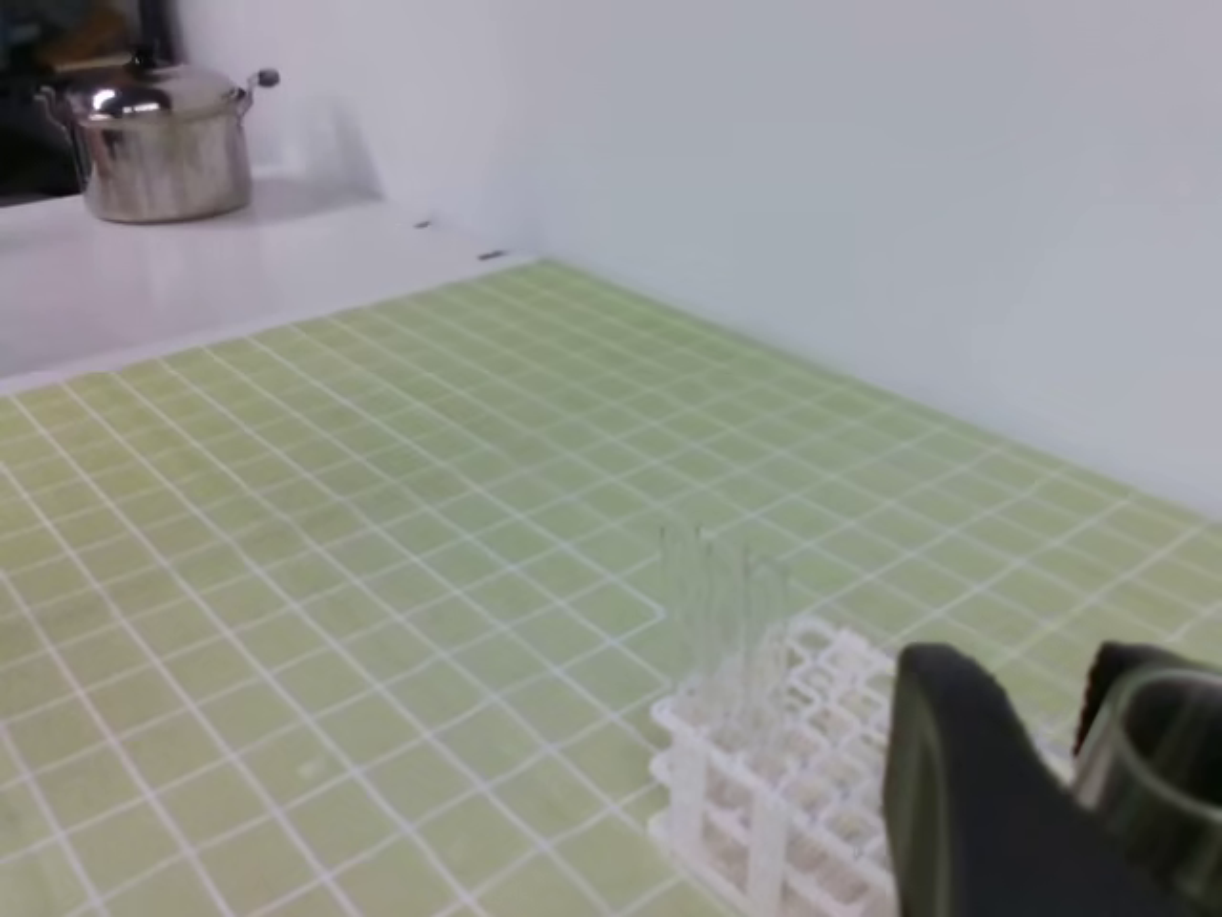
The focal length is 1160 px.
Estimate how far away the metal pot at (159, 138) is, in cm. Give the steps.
True span ~ 18.9 cm
Edges: (150, 222), (170, 66)
Span in pixels = sqrt((170 - 150)**2 + (222 - 66)**2) = 157 px
Distance from the camera = focal length * true span / span in pixels = 1160 * 18.9 / 157 = 139.6 cm
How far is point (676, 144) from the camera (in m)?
1.02
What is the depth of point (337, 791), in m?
0.53
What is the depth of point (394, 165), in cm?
141.9
